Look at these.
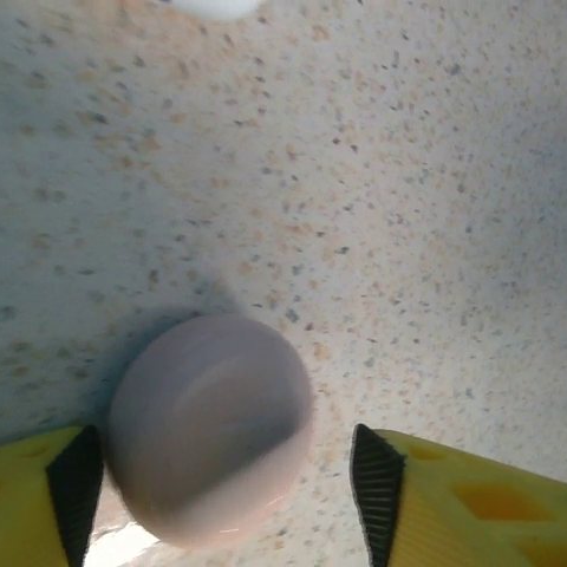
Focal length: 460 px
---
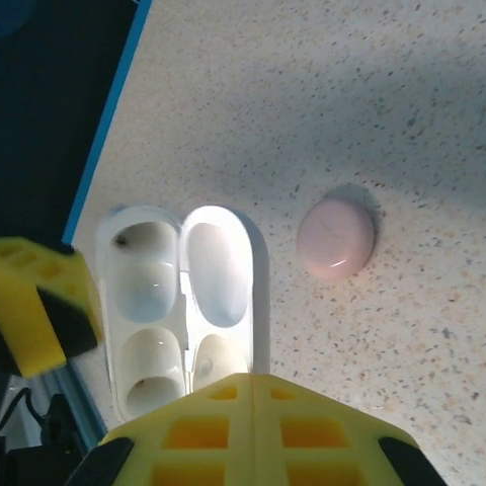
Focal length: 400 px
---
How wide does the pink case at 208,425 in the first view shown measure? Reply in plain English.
Around 1.9 inches, I'd say.

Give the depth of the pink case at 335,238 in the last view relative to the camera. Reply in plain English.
It's 8.8 inches away.

